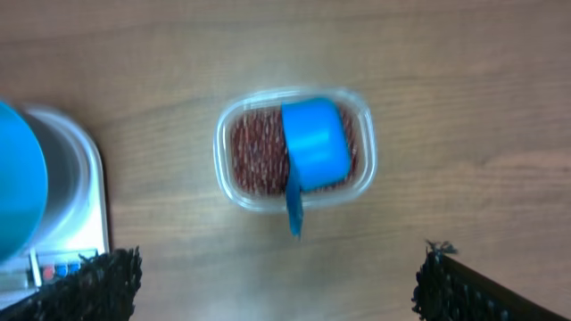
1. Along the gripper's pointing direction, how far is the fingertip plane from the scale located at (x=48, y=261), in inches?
Around 6.8 inches forward.
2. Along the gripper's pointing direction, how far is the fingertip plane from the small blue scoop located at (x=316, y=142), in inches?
Around 6.4 inches forward.
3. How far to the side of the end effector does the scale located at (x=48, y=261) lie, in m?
0.267 meters to the left.
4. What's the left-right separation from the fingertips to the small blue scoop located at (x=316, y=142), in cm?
Approximately 2.8 centimeters to the right.
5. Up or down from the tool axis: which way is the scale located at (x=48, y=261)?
You'd move down.
